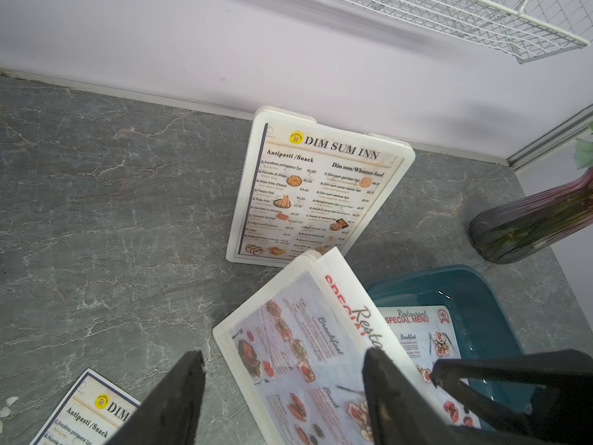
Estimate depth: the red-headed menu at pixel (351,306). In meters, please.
0.176 m
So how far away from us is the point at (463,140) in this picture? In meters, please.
0.679 m
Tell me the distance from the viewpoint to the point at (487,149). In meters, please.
0.719 m
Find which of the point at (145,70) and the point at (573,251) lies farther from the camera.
the point at (573,251)
